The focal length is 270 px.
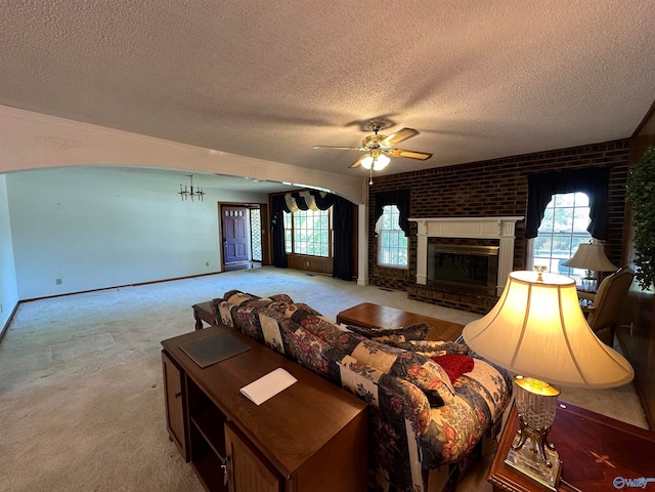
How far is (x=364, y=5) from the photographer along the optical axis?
3.96 feet

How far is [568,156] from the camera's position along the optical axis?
11.6 ft

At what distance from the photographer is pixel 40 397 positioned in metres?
2.15

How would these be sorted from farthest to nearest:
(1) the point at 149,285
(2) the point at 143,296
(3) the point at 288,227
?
(3) the point at 288,227
(1) the point at 149,285
(2) the point at 143,296

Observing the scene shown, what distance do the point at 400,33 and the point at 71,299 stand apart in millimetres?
6268

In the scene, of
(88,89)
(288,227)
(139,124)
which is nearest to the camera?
(88,89)

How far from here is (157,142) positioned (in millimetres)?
2980

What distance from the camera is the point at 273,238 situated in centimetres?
832

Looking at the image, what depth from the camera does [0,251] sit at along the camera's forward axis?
11.9 feet

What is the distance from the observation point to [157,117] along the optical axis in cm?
239

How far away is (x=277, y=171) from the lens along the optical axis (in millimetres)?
4164

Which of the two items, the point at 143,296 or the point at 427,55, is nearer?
the point at 427,55

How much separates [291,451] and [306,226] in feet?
22.9

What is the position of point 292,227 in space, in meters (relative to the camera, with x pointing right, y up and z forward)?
(-1.05, 0.56, 8.02)

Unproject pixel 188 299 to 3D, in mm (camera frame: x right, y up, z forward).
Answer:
(-2448, -948, 4781)

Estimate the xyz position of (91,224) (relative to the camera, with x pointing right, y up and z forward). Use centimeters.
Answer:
(-461, 41, 530)

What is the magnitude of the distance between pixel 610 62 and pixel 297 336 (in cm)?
242

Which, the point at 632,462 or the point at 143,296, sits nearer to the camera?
the point at 632,462

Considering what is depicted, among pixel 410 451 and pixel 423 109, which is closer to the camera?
pixel 410 451

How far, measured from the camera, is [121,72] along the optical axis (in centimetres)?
169

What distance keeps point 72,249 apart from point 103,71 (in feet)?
16.3

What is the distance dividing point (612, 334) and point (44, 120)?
560 cm

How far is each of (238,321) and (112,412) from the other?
1284 mm
